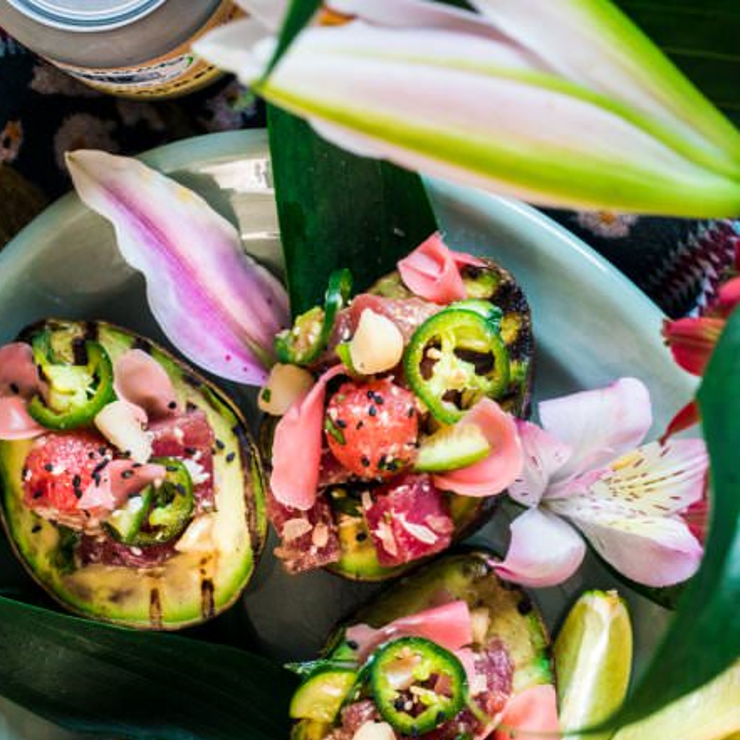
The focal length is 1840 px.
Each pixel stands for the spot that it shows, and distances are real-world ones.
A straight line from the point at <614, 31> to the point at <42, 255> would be 10 inches long.
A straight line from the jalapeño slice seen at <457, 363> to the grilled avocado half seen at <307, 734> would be 4 inches long.
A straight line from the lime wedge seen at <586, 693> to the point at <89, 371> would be 7 inches long.
